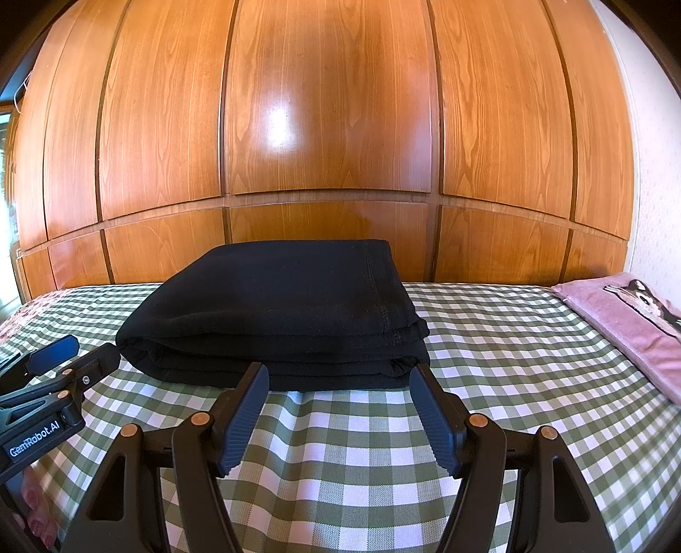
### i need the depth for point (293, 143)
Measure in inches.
15.0 inches

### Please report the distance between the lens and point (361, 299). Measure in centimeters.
19.5 centimeters

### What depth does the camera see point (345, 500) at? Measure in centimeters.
10.9 centimeters

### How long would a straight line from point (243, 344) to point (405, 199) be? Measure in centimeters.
36.0 centimeters

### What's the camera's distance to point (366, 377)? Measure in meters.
0.196 meters

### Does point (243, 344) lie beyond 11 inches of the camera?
No

